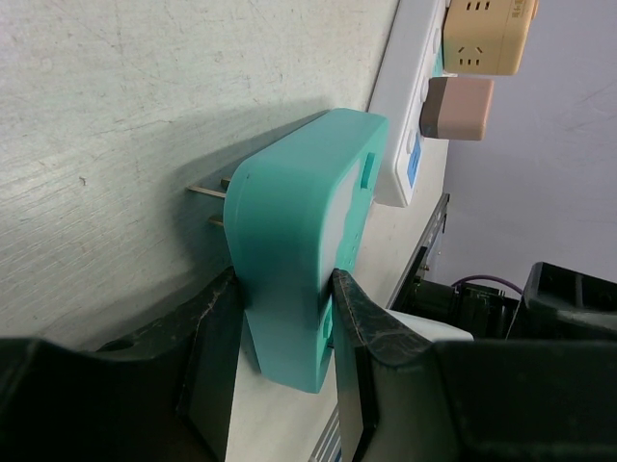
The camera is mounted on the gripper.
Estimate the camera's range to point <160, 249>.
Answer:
around 12.4 cm
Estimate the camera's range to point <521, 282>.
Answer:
around 79.9 cm
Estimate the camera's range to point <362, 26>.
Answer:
around 23.0 cm
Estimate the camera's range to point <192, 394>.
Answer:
around 7.8 cm
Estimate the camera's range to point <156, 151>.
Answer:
around 11.4 cm
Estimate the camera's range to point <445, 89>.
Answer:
around 28.2 cm
